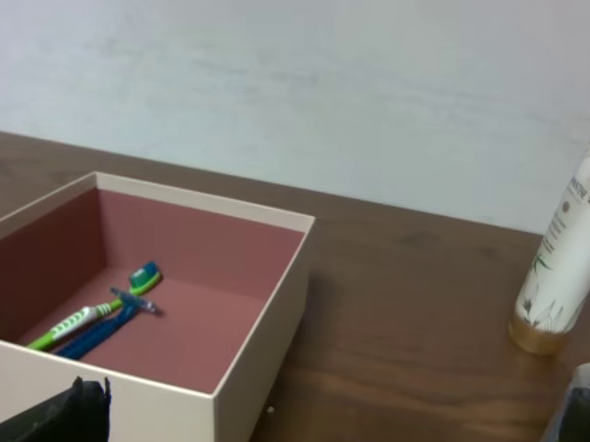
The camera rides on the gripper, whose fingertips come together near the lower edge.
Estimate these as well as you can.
Compute the distance from the fingertips to the bottle at (x=562, y=270). Answer: around 29.8 cm
How far ahead along the tool axis is the toothbrush at (x=145, y=277) from the TCP? Answer: around 27.2 cm
does the tool need to go right to center on the toothbrush at (x=145, y=277) Answer: no
